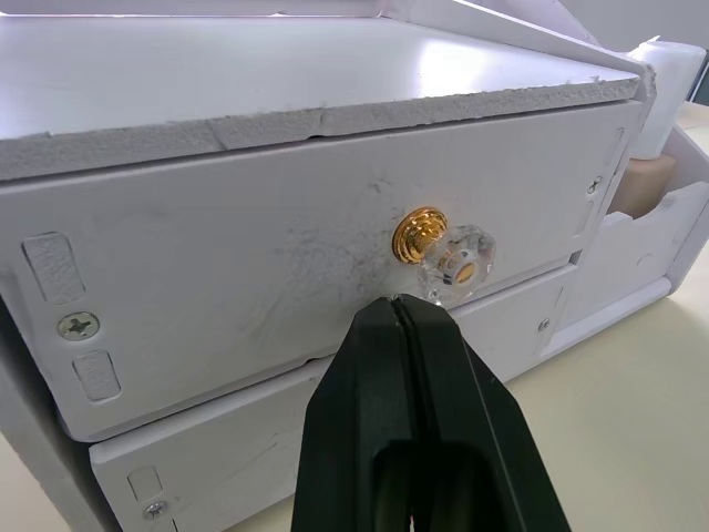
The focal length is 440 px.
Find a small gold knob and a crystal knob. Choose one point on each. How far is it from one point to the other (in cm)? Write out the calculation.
Small gold knob: at (422, 227), depth ~ 9.1 cm
Crystal knob: at (454, 257), depth ~ 9.1 cm
Offset across the image ~ 0.9 cm
Depth offset = 9.1 - 9.1 = 0.0 cm
Total distance = sqrt(offset across the image**2 + depth offset**2) = sqrt(0.9**2 + 0.0**2) = 0.9 cm
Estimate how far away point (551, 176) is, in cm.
11.0
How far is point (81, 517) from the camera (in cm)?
9.2
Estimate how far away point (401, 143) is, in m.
0.08
